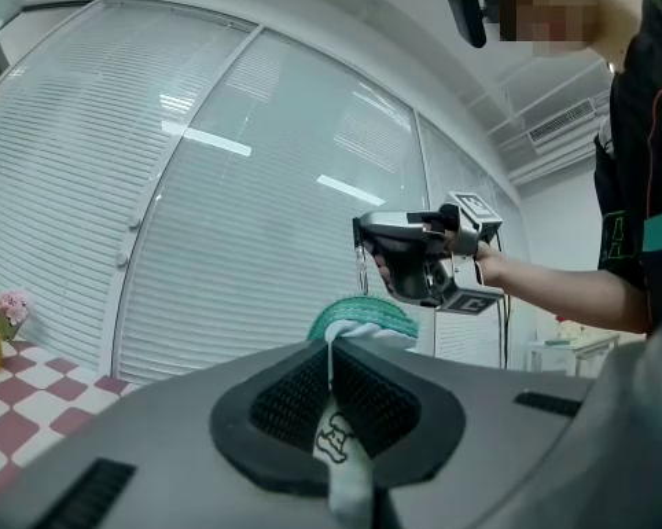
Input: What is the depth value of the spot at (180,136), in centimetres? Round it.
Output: Approximately 45 cm.
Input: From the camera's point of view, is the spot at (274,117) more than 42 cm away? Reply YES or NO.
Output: YES
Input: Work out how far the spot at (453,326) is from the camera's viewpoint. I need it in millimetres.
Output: About 929 mm.
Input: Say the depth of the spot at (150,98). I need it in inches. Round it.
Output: The spot at (150,98) sits about 16 in away.
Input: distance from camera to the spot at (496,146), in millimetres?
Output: 2039 mm, roughly.
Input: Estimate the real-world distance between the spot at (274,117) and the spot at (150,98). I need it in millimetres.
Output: I'd say 447 mm.
